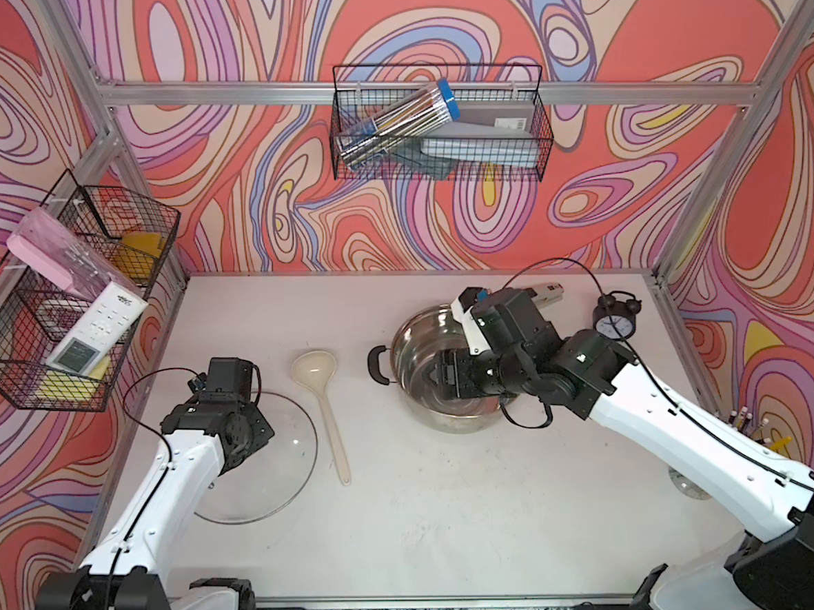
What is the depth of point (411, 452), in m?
0.94
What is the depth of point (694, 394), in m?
1.02
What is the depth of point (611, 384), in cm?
49.3
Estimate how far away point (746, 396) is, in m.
0.98
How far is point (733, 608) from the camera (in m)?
0.53
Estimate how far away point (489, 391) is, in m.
0.64
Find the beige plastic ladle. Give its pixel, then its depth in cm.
(340, 457), 92.2 cm
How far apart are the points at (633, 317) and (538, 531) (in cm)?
49.2
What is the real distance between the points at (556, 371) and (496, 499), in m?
0.47
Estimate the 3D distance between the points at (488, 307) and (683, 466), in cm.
24.0
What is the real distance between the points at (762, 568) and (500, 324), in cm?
31.6
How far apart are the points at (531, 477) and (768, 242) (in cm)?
59.8
